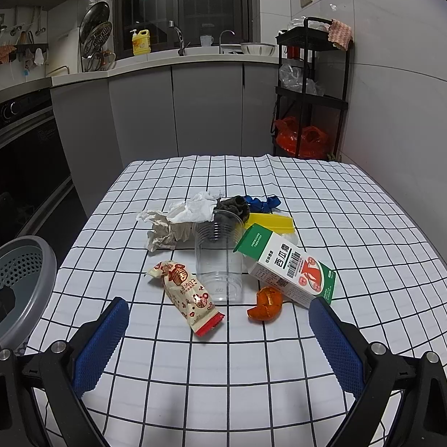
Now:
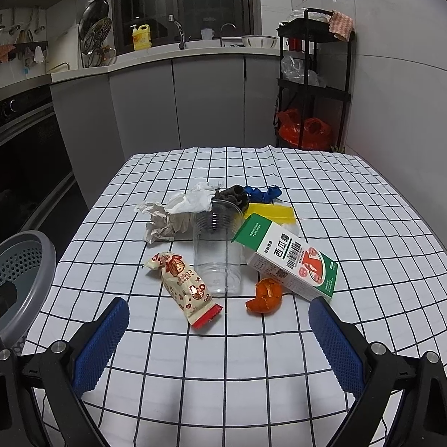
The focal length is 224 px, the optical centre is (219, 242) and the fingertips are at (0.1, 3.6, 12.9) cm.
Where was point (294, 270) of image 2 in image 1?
[294, 279]
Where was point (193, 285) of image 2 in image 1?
[197, 294]
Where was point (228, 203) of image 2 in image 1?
[229, 213]
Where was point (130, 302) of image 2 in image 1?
[133, 310]
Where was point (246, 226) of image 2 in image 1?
[248, 236]
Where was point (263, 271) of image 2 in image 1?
[264, 280]
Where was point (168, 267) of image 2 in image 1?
[171, 276]
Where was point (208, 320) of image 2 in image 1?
[210, 327]
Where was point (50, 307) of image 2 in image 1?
[51, 314]
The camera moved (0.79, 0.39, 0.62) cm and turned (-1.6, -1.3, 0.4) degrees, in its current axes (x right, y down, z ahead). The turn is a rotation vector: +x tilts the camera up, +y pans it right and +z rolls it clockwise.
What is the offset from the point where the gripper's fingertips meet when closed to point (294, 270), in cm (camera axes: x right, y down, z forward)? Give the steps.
Same point in image 1: (294, 279)
Lens distortion: small
Without the rotation = (294, 279) rotated by (1.6, 1.3, -0.4) degrees = (300, 272)
Disparity in x = 300 - 294 = 6 px, too small to triangulate
Depth by eye ≈ 21.9 cm
Right of the camera ≈ 7.7 cm
Down from the camera ≈ 2.8 cm
From the fingertips = (right, down, depth) - fingertips = (7.7, 2.8, 21.9) - (0.1, 3.6, 12.9) = (7.6, -0.8, 9.0) cm
Between the fingers? no
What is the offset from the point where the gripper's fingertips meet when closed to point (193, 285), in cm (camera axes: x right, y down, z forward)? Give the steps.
Same point in image 1: (197, 294)
Lens distortion: too large to triangulate
Depth by eye ≈ 21.5 cm
Right of the camera = (x - centre x) · depth / focal length = (193 - 219) · 21.5 / 224 = -2.5 cm
Down from the camera = (y - centre y) · depth / focal length = (285 - 242) · 21.5 / 224 = 4.1 cm
From the fingertips = (right, down, depth) - fingertips = (-2.5, 4.1, 21.5) - (0.1, 3.6, 12.9) = (-2.6, 0.5, 8.6) cm
Between the fingers? no
